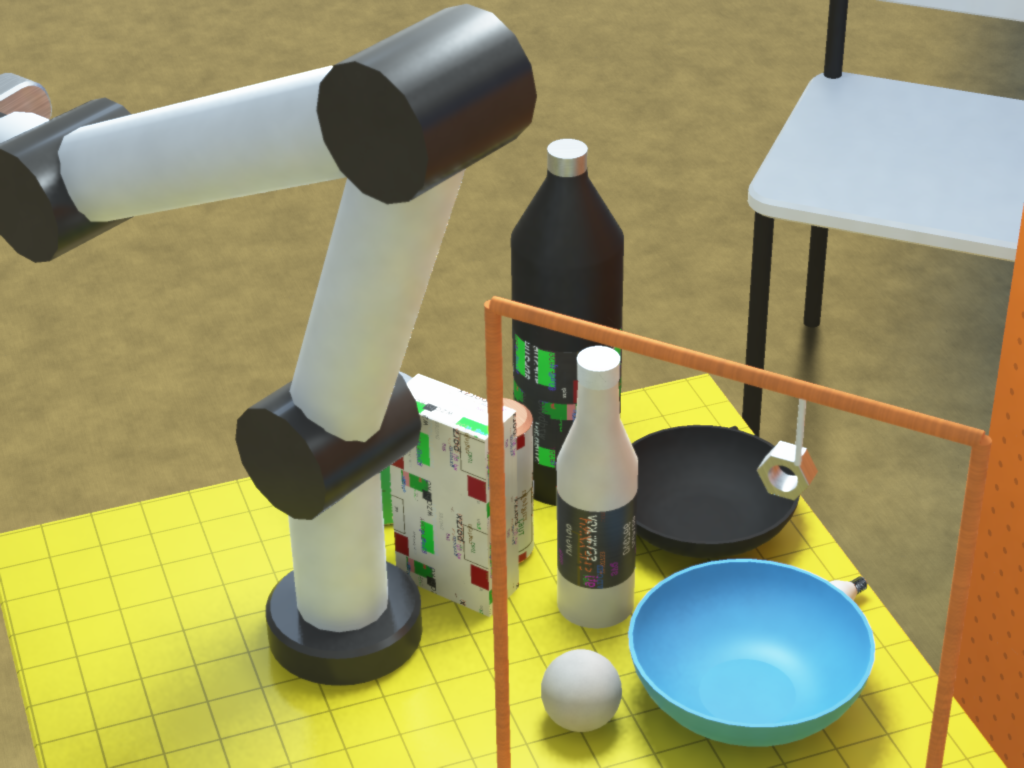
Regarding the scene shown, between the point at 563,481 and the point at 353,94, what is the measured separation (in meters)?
0.42

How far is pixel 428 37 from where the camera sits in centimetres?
120.0

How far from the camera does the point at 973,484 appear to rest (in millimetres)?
1028

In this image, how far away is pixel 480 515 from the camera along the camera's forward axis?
60.27 inches

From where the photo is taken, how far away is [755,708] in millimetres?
1497

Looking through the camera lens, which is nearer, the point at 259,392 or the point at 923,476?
the point at 923,476

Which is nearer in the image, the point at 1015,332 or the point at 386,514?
the point at 386,514

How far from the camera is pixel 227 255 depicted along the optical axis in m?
3.63

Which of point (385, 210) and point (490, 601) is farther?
point (490, 601)

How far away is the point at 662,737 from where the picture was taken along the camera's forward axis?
4.857 feet

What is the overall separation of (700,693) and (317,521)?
12.15 inches

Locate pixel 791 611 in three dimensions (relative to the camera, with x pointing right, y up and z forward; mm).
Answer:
(210, -171, 1548)

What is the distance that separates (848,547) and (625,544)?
148.7 cm

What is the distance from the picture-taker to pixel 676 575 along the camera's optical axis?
153.7 cm

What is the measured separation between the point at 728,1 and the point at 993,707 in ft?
8.43

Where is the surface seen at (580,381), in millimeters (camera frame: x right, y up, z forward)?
(49, 2, 1467)

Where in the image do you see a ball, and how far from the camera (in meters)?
(581, 690), 1.450 meters

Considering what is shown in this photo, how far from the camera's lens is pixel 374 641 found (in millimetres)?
1516
